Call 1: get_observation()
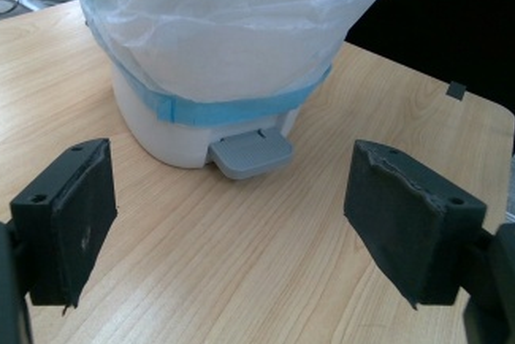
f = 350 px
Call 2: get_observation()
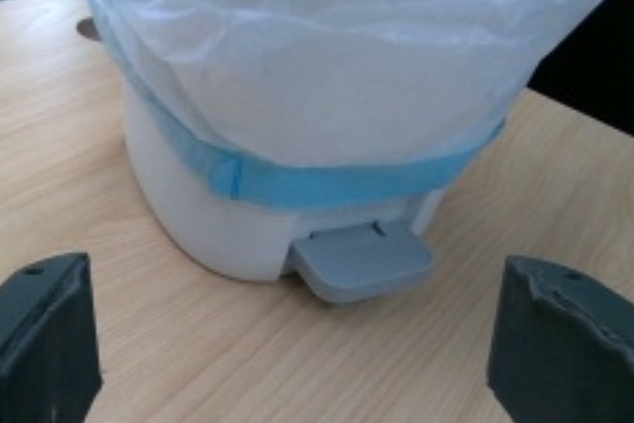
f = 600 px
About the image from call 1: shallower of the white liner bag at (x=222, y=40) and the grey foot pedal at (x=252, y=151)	the white liner bag
